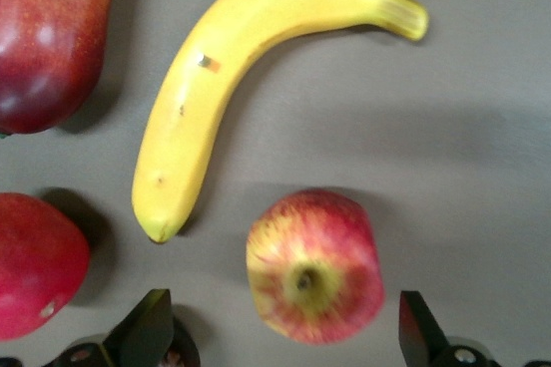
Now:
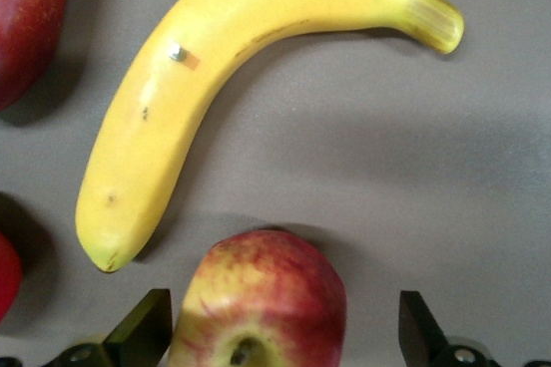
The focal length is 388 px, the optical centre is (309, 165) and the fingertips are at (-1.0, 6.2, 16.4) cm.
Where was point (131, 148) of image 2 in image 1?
[172, 138]
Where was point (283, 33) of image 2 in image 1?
[284, 36]
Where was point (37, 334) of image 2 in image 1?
[103, 303]
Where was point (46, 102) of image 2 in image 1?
[96, 111]
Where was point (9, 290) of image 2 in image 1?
[80, 268]
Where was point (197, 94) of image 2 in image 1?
[220, 91]
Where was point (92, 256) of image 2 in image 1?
[147, 230]
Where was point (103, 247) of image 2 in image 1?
[155, 221]
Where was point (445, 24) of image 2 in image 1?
[412, 17]
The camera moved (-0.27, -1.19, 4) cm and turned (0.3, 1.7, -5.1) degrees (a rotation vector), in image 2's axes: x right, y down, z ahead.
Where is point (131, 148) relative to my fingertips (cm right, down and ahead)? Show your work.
Same point in image 1: (172, 138)
Lens distortion: small
Corrected for the turn = (172, 138) rotated by (-0.3, -1.7, 5.1) degrees = (162, 127)
Disparity in x = 162 - 131 = 31 px
Pixels from centre = 162 - 309 = -147 px
Depth = (focal length * move right - pixels from centre * move ahead) / disparity = (388 * (-0.27) - (-147) * 4) / 31 = (-104.76 - (-588)) / 31 = 483.24 / 31 = 15.6 cm
Right of the camera = (x - centre x) * depth / focal length = (131 - 309) * 15.6 / 388 = -7.2 cm
Down from the camera = (y - centre y) * depth / focal length = (148 - 165) * 15.6 / 388 = -0.7 cm
From the fingertips = (right, down, depth) - fingertips = (-7.2, -0.7, 15.6) - (-1.0, 6.2, 16.4) = (-6.2, -6.9, -0.8) cm
If I closed now, would that point be between the fingertips? no
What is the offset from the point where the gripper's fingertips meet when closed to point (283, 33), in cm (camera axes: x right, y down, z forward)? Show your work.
Same point in image 1: (284, 36)
Lens distortion: small
Corrected for the turn = (284, 36) rotated by (-0.3, -1.7, 5.1) degrees = (284, 36)
Disparity in y = 36 - 33 = 3 px, too small to triangulate
Depth: about 15.6 cm
Right of the camera = (x - centre x) * depth / focal length = (283 - 309) * 15.6 / 388 = -1.0 cm
Down from the camera = (y - centre y) * depth / focal length = (33 - 165) * 15.6 / 388 = -5.3 cm
From the fingertips = (right, down, depth) - fingertips = (-1.0, -5.3, 15.6) - (-1.0, 6.2, 16.4) = (0.0, -11.5, -0.8) cm
If I closed now, would that point be between the fingertips? no
